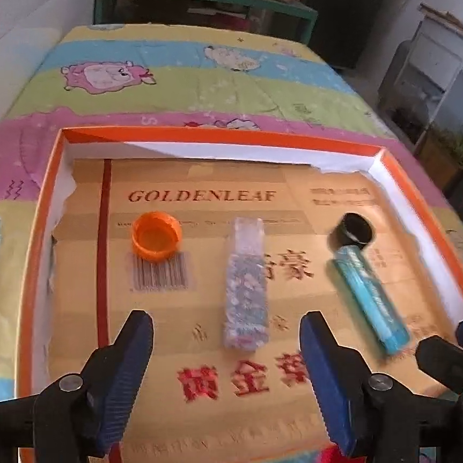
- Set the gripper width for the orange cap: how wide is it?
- 30 millimeters.
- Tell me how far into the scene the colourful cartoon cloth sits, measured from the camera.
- 375 millimeters.
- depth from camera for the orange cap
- 201 millimeters.
